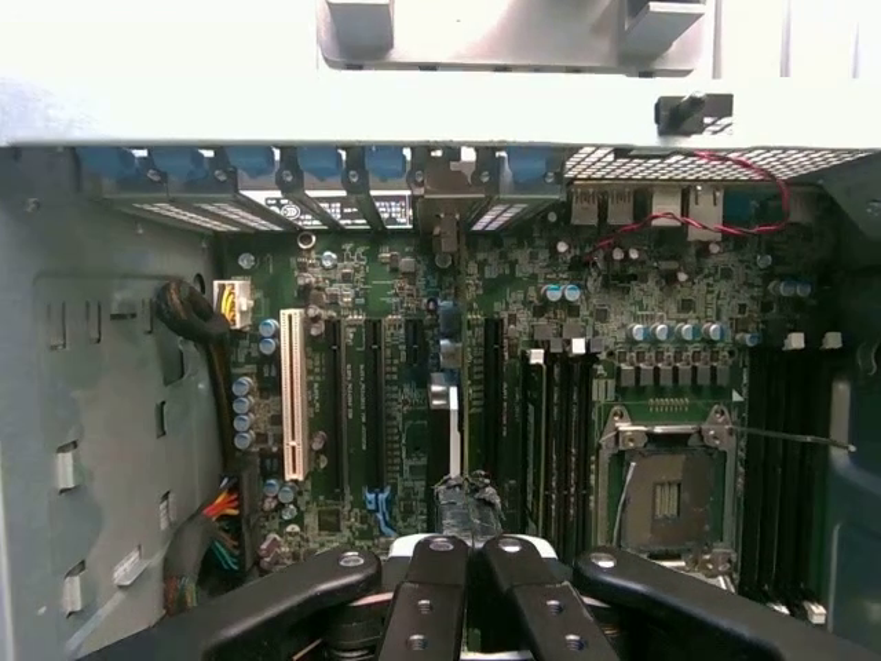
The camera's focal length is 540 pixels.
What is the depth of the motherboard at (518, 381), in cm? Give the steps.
True size: about 26.9 cm
Edges: (235, 380), (749, 383)
Size in the image = sqrt((749 - 235)^2 + (383 - 380)^2) = 514 px
Depth = focal length * true size / size in the image = 540 * 26.9 / 514 = 28.3 cm
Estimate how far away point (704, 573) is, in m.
0.291
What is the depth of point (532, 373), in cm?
26.8
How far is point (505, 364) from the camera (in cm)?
28.2
